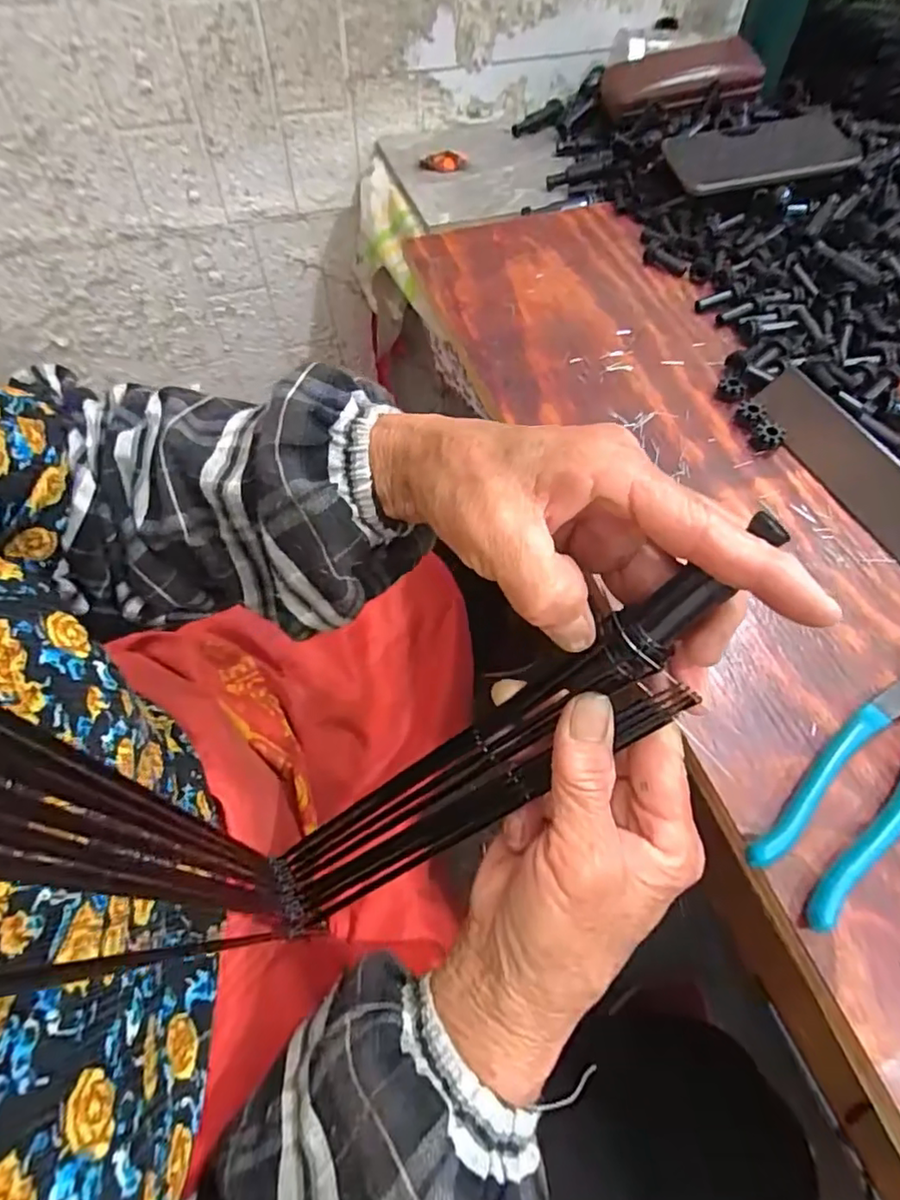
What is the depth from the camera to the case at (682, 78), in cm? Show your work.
Edges: (599, 93), (761, 61)
True span parallel to the image plane ≈ 16.4 cm
Apparent span = √((761 − 599)² + (93 − 61)²) = 165 px
Focal length ≈ 600 px
Depth = focal length × true span ÷ apparent span = 600 × 16.4 ÷ 165 = 59.6 cm
